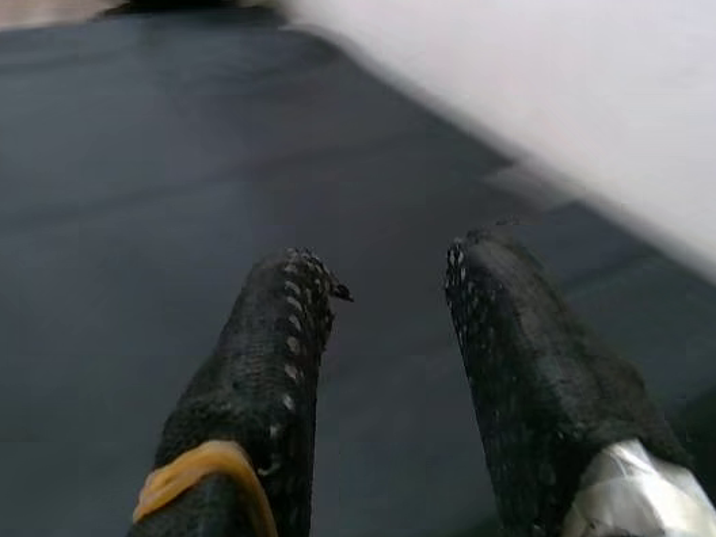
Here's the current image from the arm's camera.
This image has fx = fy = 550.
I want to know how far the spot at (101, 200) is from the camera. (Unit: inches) ~13.7in.
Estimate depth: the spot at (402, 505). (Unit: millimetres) ~181mm.
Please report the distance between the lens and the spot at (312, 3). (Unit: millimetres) ~774mm.
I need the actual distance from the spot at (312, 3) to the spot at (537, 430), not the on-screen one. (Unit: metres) ~0.820m.
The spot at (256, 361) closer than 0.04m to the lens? No.
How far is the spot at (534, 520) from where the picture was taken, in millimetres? ~66mm.
